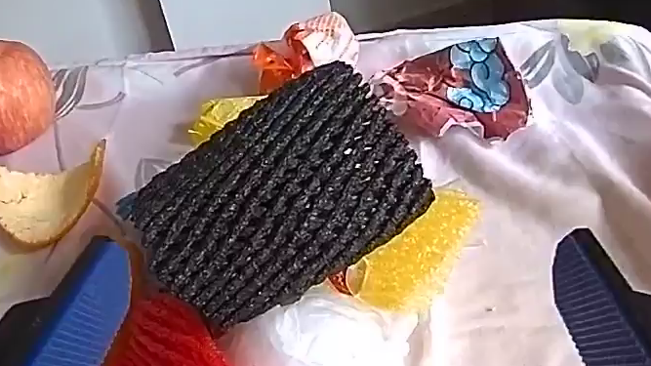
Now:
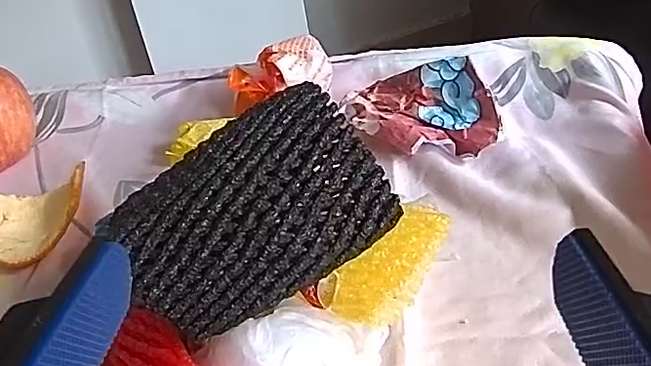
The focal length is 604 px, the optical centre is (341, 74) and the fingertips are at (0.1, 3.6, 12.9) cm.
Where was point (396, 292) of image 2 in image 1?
[426, 279]
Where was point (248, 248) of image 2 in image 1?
[276, 234]
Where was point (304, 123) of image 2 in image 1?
[335, 105]
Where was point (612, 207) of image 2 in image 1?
[641, 195]
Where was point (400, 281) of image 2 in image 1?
[430, 268]
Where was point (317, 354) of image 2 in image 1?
[345, 343]
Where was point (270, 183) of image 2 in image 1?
[300, 166]
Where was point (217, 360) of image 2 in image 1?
[242, 348]
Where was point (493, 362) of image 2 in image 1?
[519, 351]
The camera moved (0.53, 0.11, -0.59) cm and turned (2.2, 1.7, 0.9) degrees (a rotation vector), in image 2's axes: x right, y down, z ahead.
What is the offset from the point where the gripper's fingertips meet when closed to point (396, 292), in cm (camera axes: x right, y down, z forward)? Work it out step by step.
Match in image 1: (426, 279)
Lens distortion: too large to triangulate
Estimated depth ≈ 20.6 cm
Right of the camera ≈ 2.0 cm
Down from the camera ≈ 7.8 cm
From the fingertips = (right, down, depth) - fingertips = (2.0, 7.8, 20.6) - (0.1, 3.6, 12.9) = (1.9, 4.2, 7.7) cm
Would the fingertips close on that exact spot? no
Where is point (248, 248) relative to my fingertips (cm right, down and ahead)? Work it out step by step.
Match in image 1: (276, 234)
Lens distortion: too large to triangulate
Estimated depth ≈ 19.6 cm
Right of the camera ≈ -3.1 cm
Down from the camera ≈ 5.9 cm
From the fingertips = (right, down, depth) - fingertips = (-3.1, 5.9, 19.6) - (0.1, 3.6, 12.9) = (-3.2, 2.3, 6.7) cm
Would the fingertips close on that exact spot? no
